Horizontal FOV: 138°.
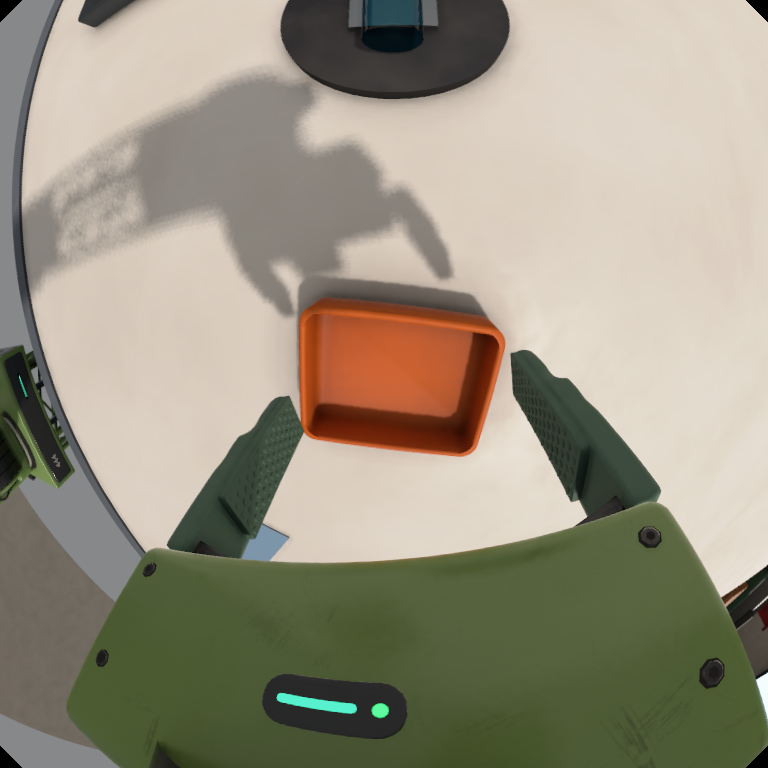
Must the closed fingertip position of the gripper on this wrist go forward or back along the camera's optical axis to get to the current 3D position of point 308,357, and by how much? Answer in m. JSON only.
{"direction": "forward", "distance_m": 0.061}

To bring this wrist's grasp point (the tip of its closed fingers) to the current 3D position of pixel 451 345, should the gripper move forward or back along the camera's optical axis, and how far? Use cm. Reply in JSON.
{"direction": "forward", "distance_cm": 7.5}

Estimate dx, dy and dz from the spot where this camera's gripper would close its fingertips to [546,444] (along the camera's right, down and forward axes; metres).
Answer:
(0.048, 0.015, -0.048)

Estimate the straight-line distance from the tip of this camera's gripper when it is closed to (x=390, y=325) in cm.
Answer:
8.5

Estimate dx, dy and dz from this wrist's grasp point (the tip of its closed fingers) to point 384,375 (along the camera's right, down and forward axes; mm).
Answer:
(-7, -12, 89)

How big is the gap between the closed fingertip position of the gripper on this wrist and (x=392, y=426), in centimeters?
10.6

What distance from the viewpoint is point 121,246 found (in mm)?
200

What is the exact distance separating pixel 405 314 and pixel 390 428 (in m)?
0.097

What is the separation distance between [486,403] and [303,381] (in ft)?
0.405

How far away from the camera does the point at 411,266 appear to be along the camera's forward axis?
0.666ft

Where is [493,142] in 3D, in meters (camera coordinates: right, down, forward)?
(0.072, -0.160, 0.159)

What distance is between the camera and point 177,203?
0.185m

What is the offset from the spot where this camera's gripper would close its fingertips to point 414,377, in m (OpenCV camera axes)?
(0.015, -0.010, 0.088)

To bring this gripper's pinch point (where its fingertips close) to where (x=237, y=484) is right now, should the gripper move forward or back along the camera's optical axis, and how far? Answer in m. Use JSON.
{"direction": "back", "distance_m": 0.050}

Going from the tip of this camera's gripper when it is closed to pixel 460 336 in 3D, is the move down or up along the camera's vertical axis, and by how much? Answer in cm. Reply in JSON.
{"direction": "up", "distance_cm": 3.9}

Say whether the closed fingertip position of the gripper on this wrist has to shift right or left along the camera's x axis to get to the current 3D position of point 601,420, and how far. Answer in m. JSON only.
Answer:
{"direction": "right", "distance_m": 0.055}

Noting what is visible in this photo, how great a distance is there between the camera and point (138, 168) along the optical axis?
0.168 metres

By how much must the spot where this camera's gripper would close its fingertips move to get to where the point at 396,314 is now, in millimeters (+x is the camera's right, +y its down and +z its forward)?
(0, -46, 39)

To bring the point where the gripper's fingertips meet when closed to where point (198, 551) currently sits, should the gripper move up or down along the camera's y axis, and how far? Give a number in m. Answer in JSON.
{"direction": "down", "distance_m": 0.042}

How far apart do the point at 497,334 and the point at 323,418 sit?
0.145 metres
